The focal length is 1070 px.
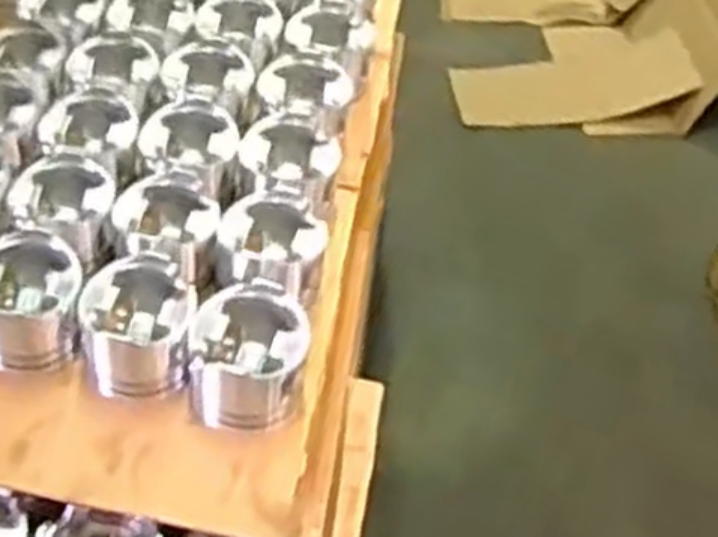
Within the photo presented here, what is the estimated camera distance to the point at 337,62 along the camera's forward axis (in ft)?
4.330

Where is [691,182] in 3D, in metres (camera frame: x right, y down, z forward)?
(0.640, -0.168, 2.184)

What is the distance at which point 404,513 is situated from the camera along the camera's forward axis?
168.7 centimetres

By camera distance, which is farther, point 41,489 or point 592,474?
point 592,474

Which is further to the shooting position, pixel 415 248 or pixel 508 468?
pixel 415 248

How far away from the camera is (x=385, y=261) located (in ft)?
6.686

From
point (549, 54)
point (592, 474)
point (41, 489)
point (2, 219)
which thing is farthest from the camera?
point (549, 54)

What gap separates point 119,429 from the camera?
3.255 ft

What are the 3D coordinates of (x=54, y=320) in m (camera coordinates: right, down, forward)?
(-0.299, 0.051, 1.023)

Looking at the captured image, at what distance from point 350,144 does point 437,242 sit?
30.98 inches

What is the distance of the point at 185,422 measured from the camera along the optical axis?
1026 millimetres

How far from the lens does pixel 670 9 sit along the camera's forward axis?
238.1 centimetres

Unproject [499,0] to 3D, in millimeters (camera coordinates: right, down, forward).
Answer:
(306, -595, 2434)

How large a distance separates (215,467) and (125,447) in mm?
87

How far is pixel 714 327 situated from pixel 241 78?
3.425ft

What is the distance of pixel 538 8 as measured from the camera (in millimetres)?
2439

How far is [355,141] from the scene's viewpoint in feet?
4.431

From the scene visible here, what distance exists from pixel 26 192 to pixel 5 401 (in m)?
0.231

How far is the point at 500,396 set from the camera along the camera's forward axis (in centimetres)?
181.0

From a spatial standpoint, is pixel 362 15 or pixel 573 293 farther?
pixel 573 293

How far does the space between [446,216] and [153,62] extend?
0.987 meters

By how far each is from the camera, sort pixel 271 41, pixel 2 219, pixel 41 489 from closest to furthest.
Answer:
1. pixel 41 489
2. pixel 2 219
3. pixel 271 41

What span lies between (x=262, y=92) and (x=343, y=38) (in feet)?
0.527
